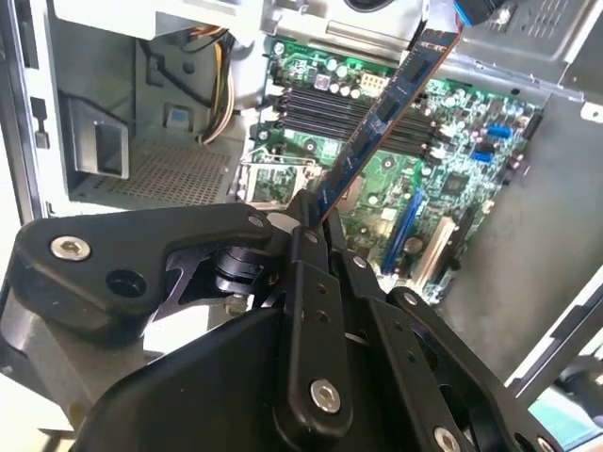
Distance of the surface at (530,19) from the lens?
215 mm.
Report the depth value at the surface at (536,427).
81 mm.
Tell me the distance from the camera to the surface at (109,17).
157 mm.
